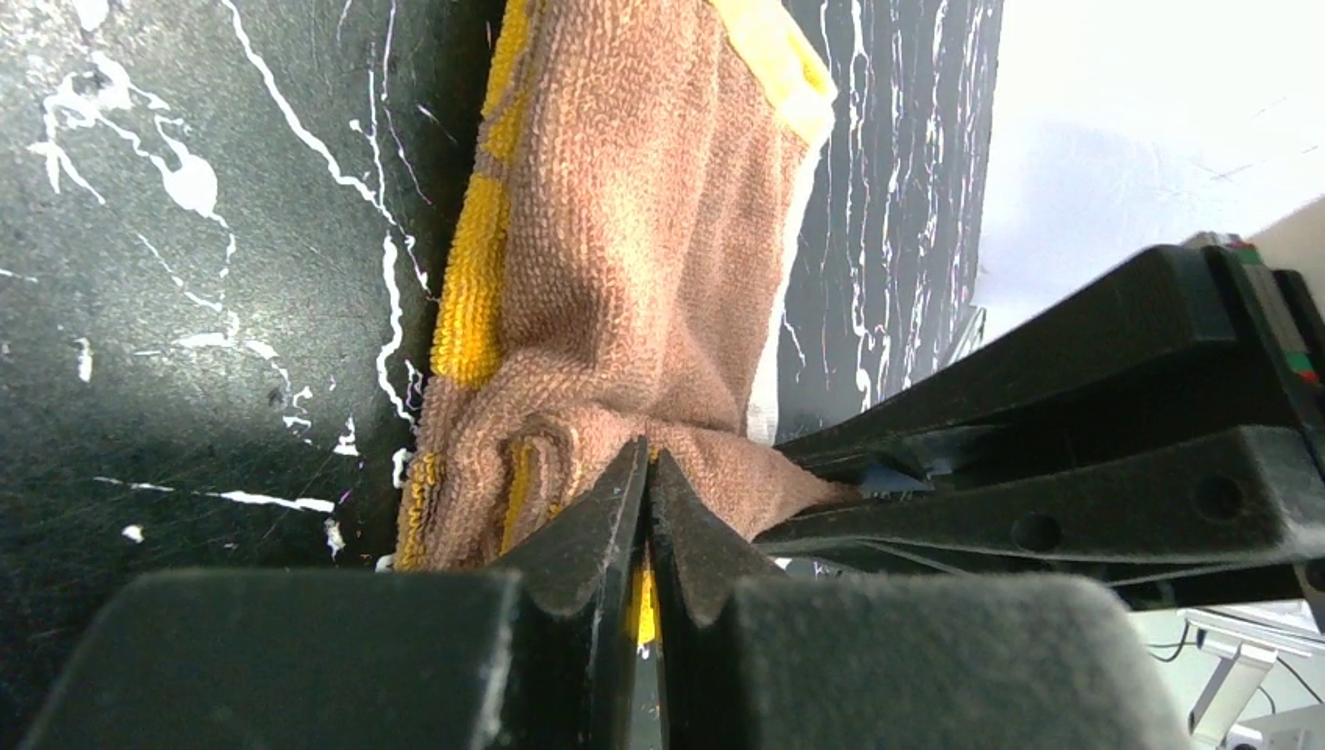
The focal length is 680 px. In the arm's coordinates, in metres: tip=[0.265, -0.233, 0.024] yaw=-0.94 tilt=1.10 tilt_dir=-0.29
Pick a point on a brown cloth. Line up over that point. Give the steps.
Brown cloth: pixel (660, 102)
Where the gripper would land: (581, 450)
Error right in the image ≈ -0.003 m
Error up in the image ≈ 0.074 m
Image right, in the arm's axes = (cos(yaw), sin(yaw)) = (cos(-0.94), sin(-0.94)) = (0.590, -0.808)
Image up, in the arm's axes = (-sin(yaw), cos(yaw)) = (0.808, 0.590)
Move = error right * image right + error up * image up = -0.003 * (0.590, -0.808) + 0.074 * (0.808, 0.590) = (0.058, 0.046) m
Target = tip + move = (0.265, -0.233) + (0.058, 0.046) = (0.323, -0.187) m
Distance to move = sqrt(0.058^2 + 0.046^2) = 0.074 m
Lined up before moving (within 0.02 m)? 0.074 >= 0.02, so no
